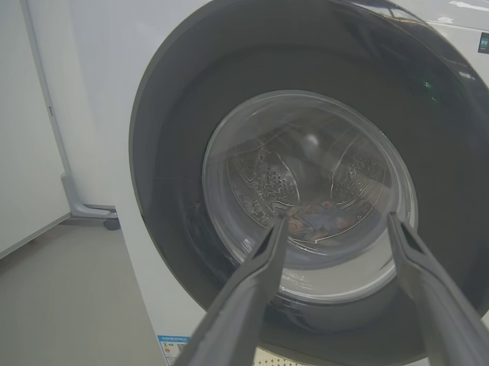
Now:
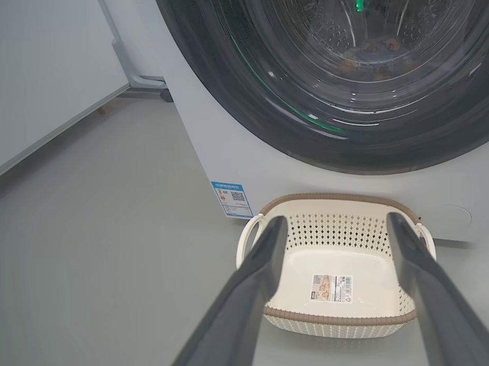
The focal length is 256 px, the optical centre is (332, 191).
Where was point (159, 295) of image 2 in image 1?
out of view
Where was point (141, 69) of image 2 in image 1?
[87, 198]
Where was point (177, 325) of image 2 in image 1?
out of view
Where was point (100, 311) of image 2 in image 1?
out of view
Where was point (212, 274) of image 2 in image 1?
out of view
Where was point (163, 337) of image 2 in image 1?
out of view
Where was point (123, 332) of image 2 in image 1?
out of view
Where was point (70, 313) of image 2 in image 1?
out of view
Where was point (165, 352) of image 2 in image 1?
out of view
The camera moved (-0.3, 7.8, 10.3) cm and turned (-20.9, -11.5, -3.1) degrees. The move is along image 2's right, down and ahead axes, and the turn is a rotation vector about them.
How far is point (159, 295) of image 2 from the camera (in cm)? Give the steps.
Match in image 1: out of view, so can't triangulate
Depth by eye ~ 42.7 cm
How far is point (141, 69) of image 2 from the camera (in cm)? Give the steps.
Match in image 1: (87, 198)
Lens distortion: too large to triangulate
Depth by eye ~ 95.0 cm
